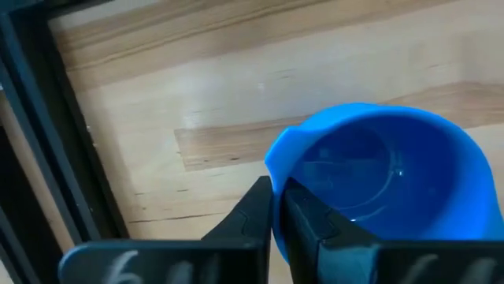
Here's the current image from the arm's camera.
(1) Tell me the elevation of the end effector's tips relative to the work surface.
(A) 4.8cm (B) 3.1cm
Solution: B
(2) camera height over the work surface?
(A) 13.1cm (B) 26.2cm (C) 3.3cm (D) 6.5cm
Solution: A
